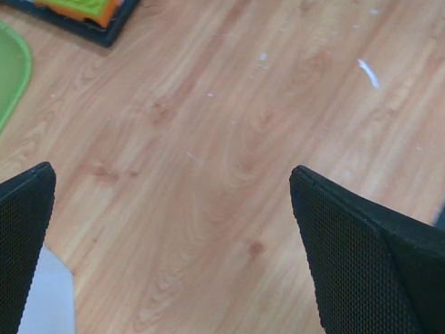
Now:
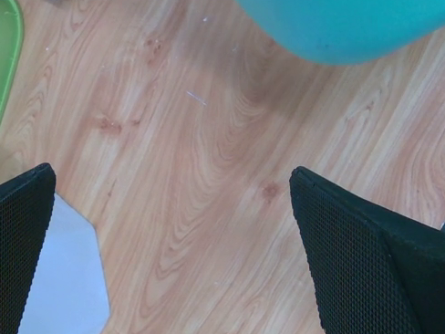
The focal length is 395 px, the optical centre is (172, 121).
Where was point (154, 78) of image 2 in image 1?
[157, 137]
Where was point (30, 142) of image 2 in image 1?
hidden
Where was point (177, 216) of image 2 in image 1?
[163, 267]
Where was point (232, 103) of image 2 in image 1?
[228, 167]
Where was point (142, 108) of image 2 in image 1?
[142, 161]
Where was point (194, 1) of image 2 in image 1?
[202, 78]
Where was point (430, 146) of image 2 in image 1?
hidden
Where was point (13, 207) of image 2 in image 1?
on the gripper
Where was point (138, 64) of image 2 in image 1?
[143, 122]
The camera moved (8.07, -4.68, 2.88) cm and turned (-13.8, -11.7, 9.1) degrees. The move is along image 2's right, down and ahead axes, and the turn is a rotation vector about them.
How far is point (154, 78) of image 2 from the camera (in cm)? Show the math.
Match in image 1: (157, 137)
Lens distortion: small
Corrected for the turn = (157, 137) rotated by (13.8, 11.7, -9.1) degrees = (234, 36)
Parallax in x = 234 - 154 = 80 px
Pixels from centre = 234 - 172 = 62 px
Depth = (focal length * move right - pixels from centre * move ahead) / parallax = (395 * 8.07 - 62 * 2.88) / 80 = (3187.65 - 178.56) / 80 = 3009.09 / 80 = 37.6 cm
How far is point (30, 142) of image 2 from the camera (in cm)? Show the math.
Match in image 1: hidden, so can't triangulate
Estimated depth ~ 43.6 cm
